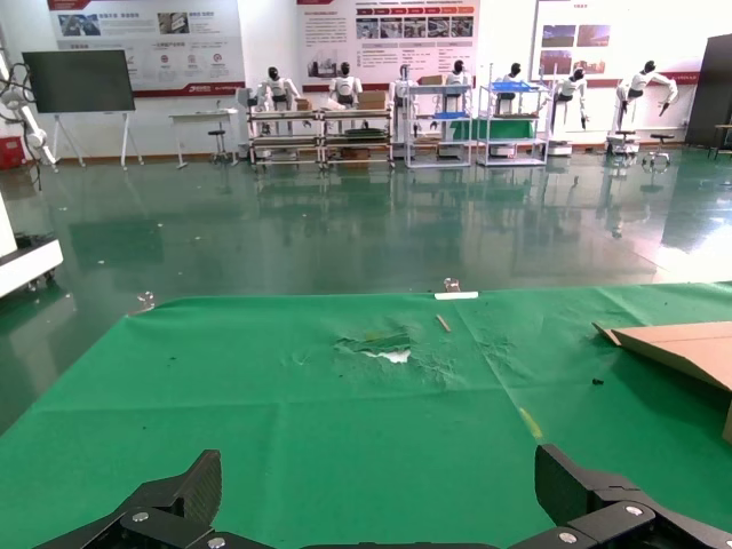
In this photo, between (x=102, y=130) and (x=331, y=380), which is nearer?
(x=331, y=380)

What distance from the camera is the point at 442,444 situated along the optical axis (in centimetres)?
43.0

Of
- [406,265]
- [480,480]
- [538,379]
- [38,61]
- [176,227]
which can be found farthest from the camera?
[38,61]

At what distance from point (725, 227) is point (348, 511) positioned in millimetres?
3825

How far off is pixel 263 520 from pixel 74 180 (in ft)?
18.171

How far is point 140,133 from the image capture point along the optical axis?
5.502 metres

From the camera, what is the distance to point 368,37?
17.648 ft

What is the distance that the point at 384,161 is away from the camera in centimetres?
533.8

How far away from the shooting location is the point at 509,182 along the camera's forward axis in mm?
4498

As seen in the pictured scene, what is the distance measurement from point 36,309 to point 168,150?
399.5 cm

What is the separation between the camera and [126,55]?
16.883 ft

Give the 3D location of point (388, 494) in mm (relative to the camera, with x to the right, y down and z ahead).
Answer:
(22, 188, 378)

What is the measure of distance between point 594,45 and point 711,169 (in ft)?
6.505

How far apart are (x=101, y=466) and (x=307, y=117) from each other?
4.898m

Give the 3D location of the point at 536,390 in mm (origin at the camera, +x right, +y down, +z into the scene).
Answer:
(196, 133, 502)

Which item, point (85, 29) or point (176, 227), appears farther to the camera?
point (85, 29)

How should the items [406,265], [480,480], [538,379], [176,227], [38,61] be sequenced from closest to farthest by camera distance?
1. [480,480]
2. [538,379]
3. [406,265]
4. [176,227]
5. [38,61]

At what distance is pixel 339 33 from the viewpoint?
17.592 feet

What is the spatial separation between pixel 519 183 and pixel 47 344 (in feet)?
13.253

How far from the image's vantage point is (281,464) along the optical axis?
1.344 ft

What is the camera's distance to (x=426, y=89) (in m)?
4.934

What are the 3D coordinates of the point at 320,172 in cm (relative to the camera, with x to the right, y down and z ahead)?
(-48.1, -114.5, 513.9)

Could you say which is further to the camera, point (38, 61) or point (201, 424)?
point (38, 61)
